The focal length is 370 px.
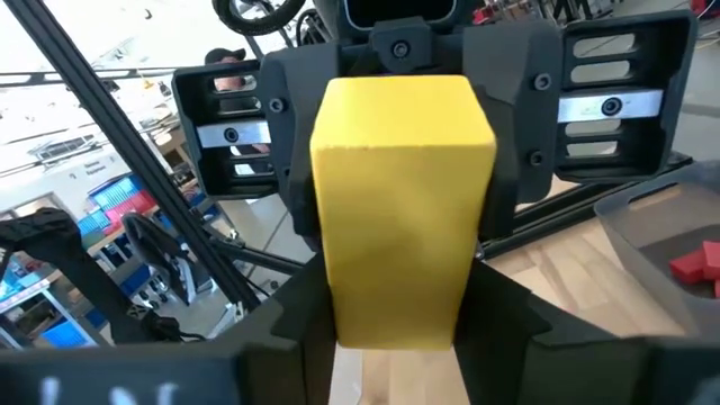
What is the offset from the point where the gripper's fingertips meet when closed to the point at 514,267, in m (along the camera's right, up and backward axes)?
(0.222, -0.082, -0.432)

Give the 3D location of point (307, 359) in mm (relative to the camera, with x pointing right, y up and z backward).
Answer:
(-8, -27, -60)

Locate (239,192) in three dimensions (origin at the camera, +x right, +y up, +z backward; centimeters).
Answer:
(-5.4, 0.3, -16.4)

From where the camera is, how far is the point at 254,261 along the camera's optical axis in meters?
0.623

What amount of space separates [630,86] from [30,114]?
5.417 metres

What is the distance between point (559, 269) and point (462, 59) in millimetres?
461

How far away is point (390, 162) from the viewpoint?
0.061 meters

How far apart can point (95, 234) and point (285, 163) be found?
4.079 m

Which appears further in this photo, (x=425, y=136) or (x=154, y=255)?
(x=154, y=255)

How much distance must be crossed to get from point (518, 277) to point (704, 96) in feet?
9.242

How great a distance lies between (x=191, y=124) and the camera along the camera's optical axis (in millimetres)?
151

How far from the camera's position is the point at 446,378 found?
16.98 inches

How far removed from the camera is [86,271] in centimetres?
64.4

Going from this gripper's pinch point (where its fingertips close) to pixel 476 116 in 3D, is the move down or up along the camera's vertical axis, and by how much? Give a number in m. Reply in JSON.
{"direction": "up", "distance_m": 0.033}

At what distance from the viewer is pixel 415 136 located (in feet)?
0.199

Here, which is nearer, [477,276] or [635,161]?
[477,276]

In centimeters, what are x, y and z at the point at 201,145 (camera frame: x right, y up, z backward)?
(-6.8, 2.3, -15.6)

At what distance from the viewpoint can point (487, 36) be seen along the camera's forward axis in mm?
118

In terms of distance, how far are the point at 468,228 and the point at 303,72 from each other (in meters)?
0.089

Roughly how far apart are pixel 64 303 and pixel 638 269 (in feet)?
10.961

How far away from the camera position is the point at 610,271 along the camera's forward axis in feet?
1.465

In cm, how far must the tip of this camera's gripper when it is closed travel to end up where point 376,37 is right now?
8.1

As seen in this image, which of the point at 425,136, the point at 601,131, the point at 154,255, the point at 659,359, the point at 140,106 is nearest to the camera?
the point at 659,359

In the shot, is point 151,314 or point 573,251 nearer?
point 573,251

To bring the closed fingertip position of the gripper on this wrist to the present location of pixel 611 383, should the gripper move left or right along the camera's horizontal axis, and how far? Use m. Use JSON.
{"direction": "right", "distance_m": 0.020}

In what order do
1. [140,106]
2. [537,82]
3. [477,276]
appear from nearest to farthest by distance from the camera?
[477,276] < [537,82] < [140,106]

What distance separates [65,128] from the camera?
4154 millimetres
